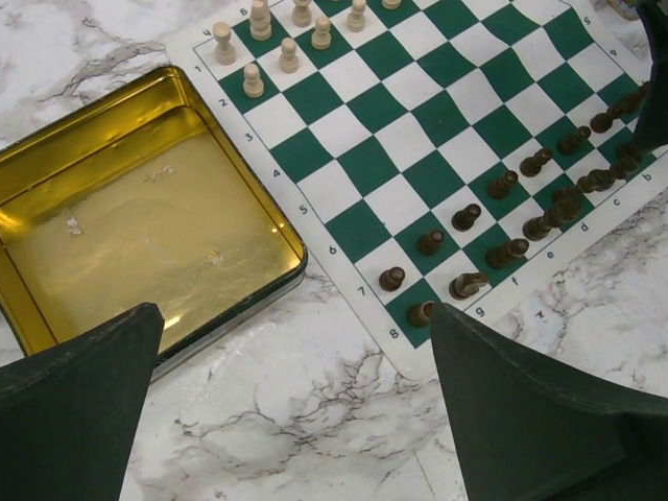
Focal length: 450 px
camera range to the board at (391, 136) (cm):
35.9
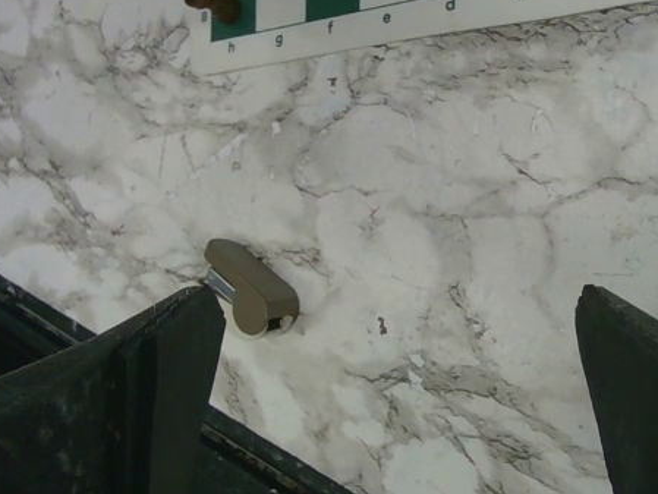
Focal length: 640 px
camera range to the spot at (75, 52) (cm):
49.1
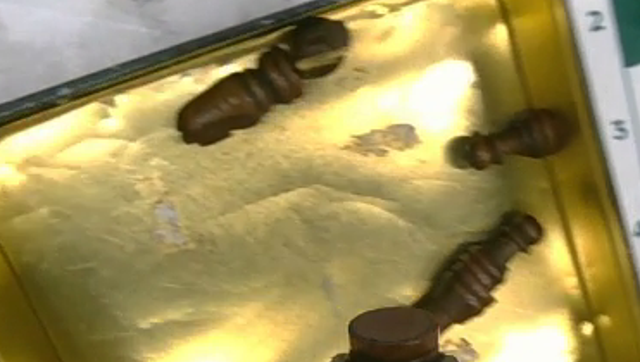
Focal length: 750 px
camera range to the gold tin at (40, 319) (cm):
24.0
